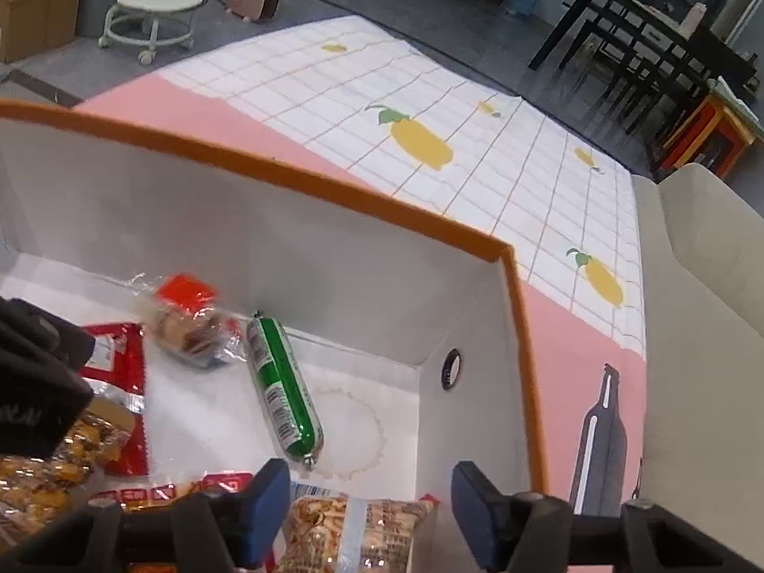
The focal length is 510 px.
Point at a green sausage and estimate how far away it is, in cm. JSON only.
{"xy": [284, 394], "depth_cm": 25.6}
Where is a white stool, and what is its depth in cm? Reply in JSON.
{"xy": [160, 3], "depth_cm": 108.7}
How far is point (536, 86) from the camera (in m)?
2.343
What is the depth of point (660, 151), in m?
2.328
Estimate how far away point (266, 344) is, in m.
0.270
